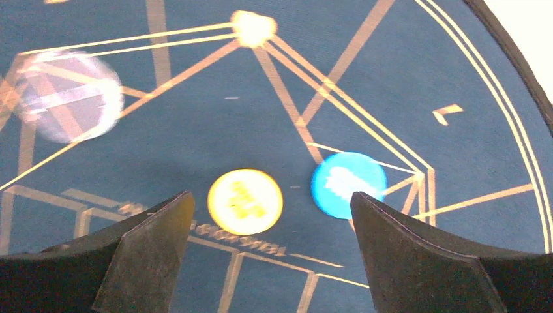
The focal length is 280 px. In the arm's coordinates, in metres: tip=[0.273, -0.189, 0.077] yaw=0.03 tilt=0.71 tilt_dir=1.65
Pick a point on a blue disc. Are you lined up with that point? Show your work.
Blue disc: pixel (350, 173)
Spot straight below the gripper: (278, 171)
Gap right in the image ≈ 0.052 m
Gap up in the image ≈ 0.000 m
Image right, in the arm's axes = (cos(yaw), sin(yaw)) = (cos(0.03), sin(0.03)) = (1.000, 0.030)
Image up, in the arm's axes = (-sin(yaw), cos(yaw)) = (-0.030, 1.000)
Move = gap right * image right + gap up * image up = 0.052 * (1.000, 0.030) + 0.000 * (-0.030, 1.000) = (0.052, 0.002) m
Target = tip + move = (0.273, -0.189) + (0.052, 0.002) = (0.325, -0.187) m
Length of the move = sqrt(0.052^2 + 0.002^2) = 0.052 m
Lined up (within 0.02 m)? 0.052 >= 0.02, so no
